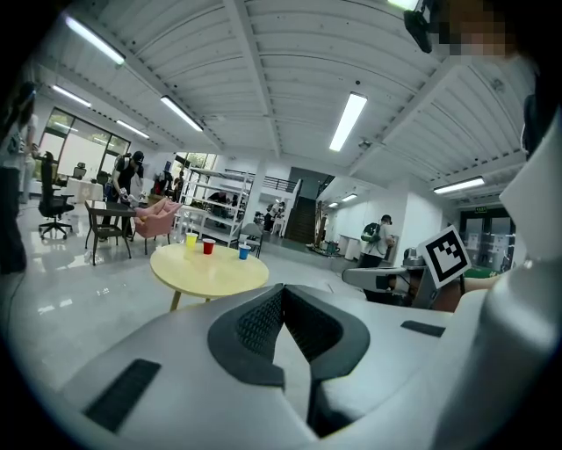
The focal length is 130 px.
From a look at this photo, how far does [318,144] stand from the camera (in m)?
2.837

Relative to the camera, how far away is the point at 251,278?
59.4 centimetres

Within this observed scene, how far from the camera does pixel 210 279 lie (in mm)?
474

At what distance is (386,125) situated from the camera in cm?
154.9

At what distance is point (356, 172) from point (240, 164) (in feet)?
19.831

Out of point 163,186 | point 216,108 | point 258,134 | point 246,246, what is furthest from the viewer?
point 163,186

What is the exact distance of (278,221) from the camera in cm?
585.8

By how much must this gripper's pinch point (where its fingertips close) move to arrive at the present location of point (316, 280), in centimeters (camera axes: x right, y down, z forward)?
(72.6, 120.9, 261.4)

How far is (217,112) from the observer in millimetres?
2258

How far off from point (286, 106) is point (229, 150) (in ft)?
8.899

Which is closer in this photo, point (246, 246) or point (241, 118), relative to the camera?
point (246, 246)

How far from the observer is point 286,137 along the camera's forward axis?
288.4 centimetres

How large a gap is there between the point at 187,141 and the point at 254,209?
377.0cm

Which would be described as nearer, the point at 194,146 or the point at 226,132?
the point at 226,132

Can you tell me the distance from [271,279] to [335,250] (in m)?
3.295

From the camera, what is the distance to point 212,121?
2609 millimetres

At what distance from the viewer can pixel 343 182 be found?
4.538 m

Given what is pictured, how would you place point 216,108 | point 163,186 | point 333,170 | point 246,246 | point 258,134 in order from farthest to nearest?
point 163,186
point 333,170
point 258,134
point 216,108
point 246,246

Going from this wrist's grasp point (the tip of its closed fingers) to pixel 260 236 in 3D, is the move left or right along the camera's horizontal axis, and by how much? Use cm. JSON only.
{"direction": "left", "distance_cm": 50.4}

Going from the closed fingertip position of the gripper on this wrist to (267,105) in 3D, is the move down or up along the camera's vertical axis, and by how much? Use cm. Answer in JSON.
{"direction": "up", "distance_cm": 202.0}

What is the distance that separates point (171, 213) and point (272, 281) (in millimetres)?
2134

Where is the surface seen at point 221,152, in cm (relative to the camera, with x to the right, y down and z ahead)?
(-207.0, -239.5, 395.0)

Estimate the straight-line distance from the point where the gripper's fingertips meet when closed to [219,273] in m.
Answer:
0.556

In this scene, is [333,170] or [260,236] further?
[333,170]

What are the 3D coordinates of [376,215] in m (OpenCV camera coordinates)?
(2.991, -0.239, 3.751)

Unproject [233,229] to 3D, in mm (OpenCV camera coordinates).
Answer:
(-1283, 171, 3293)

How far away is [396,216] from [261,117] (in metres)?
3.881
